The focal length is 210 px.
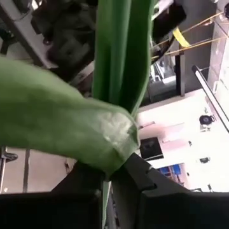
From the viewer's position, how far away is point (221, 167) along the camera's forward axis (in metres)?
3.918

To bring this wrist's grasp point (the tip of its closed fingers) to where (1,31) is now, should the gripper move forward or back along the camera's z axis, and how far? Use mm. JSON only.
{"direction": "forward", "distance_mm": 2285}

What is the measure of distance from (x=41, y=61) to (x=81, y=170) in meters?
0.959

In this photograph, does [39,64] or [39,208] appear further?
[39,64]

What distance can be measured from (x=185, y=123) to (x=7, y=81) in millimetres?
4626

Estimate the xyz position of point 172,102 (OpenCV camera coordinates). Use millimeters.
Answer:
(1246, -257, 4651)

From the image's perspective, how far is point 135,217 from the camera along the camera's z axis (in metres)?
0.066

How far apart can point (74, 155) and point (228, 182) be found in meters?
4.397

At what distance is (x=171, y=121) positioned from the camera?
178.88 inches

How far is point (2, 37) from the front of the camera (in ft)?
7.933

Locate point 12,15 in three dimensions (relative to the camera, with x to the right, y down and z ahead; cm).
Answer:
(-39.3, -38.2, 75.1)

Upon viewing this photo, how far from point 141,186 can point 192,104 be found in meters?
4.745

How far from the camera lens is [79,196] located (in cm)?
3.6

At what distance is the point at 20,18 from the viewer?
2.645 feet

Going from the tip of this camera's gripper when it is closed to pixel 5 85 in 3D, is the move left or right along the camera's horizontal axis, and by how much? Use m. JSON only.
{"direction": "left", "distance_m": 0.031}

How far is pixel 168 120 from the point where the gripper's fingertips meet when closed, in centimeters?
461.9

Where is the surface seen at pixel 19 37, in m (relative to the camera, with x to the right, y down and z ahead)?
(-0.396, -0.323, 0.818)

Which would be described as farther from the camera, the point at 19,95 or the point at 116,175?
the point at 116,175

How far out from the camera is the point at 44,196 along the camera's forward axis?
35mm

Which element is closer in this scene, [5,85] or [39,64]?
[5,85]

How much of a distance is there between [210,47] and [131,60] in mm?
4144

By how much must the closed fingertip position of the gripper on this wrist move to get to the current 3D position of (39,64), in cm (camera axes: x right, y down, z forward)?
(-35.8, -26.0, 84.0)

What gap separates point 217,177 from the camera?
3918mm

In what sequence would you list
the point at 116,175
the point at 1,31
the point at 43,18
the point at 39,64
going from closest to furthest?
the point at 116,175 < the point at 43,18 < the point at 39,64 < the point at 1,31

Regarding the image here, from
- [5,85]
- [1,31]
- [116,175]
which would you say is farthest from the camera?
[1,31]

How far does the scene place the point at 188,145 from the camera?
168.11 inches

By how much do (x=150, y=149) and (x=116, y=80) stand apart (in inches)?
142.01
